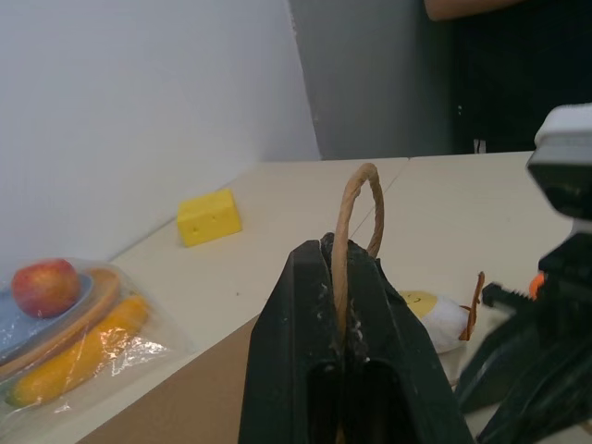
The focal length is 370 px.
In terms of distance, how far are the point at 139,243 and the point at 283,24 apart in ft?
2.192

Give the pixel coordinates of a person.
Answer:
[482, 8]

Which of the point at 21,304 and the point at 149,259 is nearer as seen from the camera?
the point at 21,304

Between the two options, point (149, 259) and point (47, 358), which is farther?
point (149, 259)

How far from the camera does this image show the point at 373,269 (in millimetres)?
72

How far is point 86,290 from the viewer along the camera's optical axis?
44.3cm

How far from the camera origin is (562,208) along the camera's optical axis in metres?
0.153

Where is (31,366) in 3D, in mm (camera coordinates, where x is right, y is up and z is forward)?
(-256, -139, 349)

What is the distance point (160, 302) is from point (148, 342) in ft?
0.277

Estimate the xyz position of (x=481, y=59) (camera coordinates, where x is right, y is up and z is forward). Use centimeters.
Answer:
(44.6, 39.5, 86.9)

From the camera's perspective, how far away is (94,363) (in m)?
0.369

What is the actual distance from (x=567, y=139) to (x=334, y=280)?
0.396 ft

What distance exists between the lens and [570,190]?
5.61 inches

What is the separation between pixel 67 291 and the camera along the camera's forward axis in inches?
16.81

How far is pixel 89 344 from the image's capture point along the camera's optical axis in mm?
375

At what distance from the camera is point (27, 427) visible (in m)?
0.338

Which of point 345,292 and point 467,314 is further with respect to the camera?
point 467,314

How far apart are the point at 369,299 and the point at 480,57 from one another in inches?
39.39
